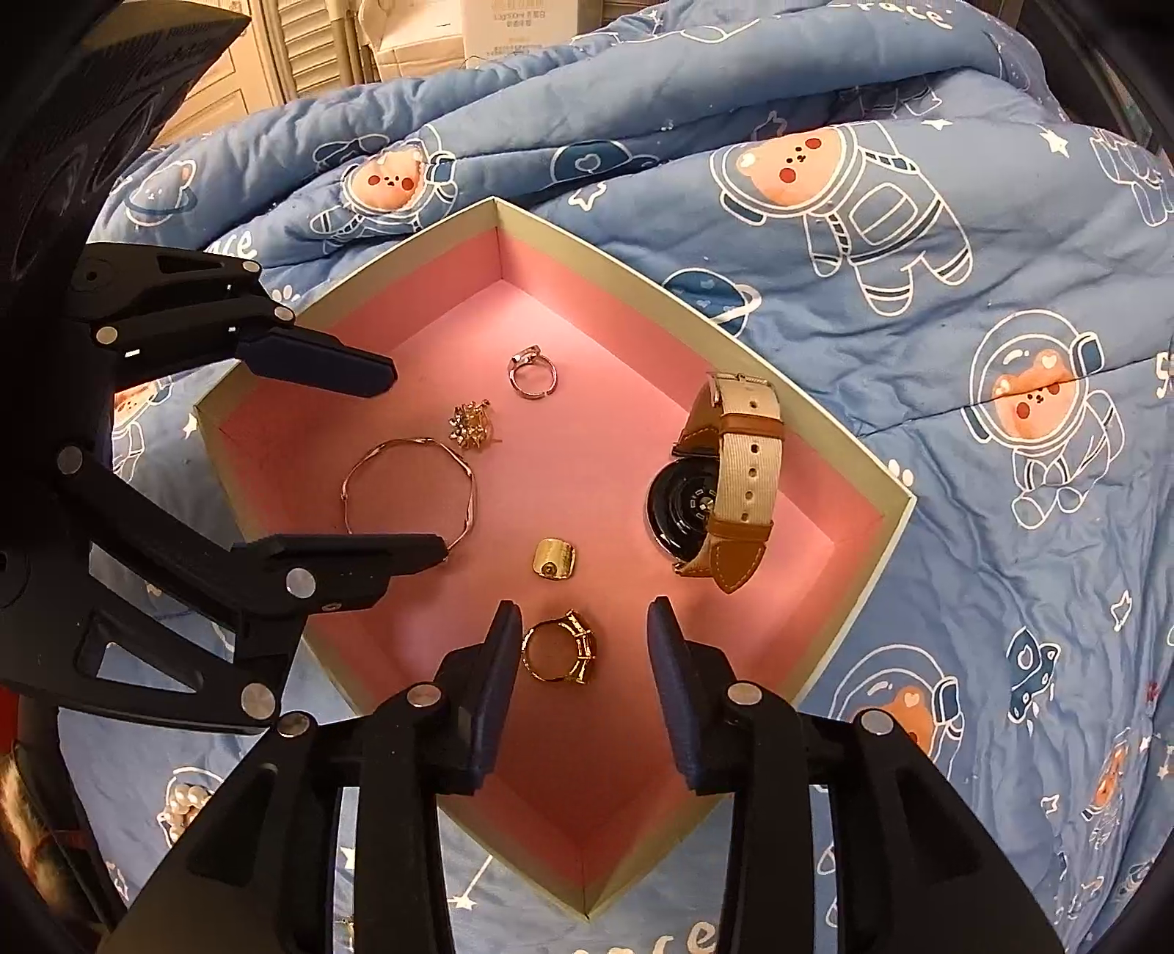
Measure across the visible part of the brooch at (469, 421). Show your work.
Physical size: about 1.8 cm
Edges: (467, 403), (472, 450)
Size in the image = sqrt((472 - 467)^2 + (450 - 403)^2) = 47 px
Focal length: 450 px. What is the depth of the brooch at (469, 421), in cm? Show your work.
Depth = focal length * physical size / size in the image = 450 * 1.8 / 47 = 17.2 cm
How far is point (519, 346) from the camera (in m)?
0.185
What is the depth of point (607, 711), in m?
0.133
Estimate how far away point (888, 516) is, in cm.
12.2
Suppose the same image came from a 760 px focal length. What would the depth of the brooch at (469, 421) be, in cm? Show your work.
Depth = focal length * physical size / size in the image = 760 * 1.8 / 47 = 29.1 cm
